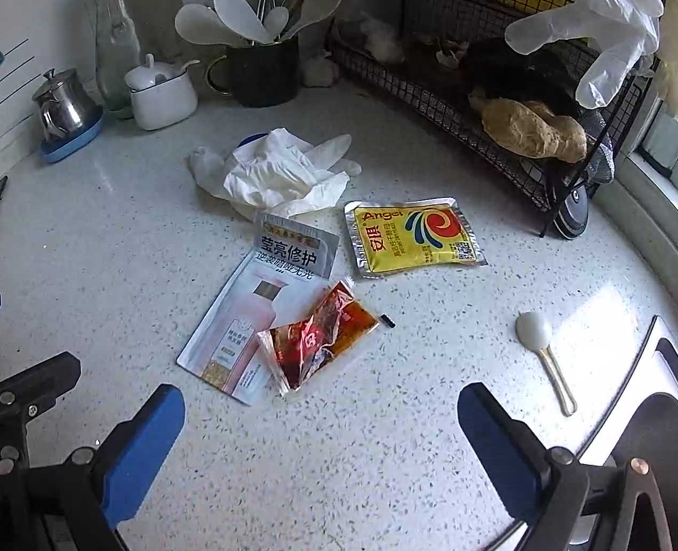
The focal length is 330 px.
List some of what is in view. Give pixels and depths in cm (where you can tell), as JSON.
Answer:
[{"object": "small white spoon", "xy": [542, 350], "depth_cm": 19.3}, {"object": "speckled counter", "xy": [374, 462], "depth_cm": 15.6}, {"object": "wire rack", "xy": [470, 104]}, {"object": "torn red sauce sachet", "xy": [318, 342], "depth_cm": 18.6}, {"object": "sink", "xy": [667, 435]}, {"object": "crumpled white glove", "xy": [278, 174], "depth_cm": 23.1}]

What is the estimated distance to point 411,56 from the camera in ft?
1.041

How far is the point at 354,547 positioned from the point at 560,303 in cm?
22.8

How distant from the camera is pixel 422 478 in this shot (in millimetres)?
151

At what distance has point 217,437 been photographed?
159 mm

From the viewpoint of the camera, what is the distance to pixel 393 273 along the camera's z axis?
8.75 inches

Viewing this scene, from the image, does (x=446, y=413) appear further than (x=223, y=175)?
No

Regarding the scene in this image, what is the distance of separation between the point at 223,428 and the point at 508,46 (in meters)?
0.387

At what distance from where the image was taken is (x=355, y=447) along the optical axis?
160 millimetres

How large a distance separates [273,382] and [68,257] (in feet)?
0.766

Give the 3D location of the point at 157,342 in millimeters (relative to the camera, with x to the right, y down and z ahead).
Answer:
(-120, 44, 189)

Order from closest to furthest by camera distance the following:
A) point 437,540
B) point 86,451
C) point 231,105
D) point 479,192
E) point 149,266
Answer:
point 86,451 < point 437,540 < point 149,266 < point 479,192 < point 231,105

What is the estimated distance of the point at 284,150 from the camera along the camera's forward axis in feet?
0.765

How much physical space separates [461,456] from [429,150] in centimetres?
28.7

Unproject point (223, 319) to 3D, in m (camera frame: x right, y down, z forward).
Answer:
(-0.073, 0.028, 0.198)

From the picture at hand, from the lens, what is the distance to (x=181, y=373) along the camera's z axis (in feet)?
0.586

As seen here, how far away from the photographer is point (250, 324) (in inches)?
7.72

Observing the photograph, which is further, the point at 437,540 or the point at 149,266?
the point at 149,266
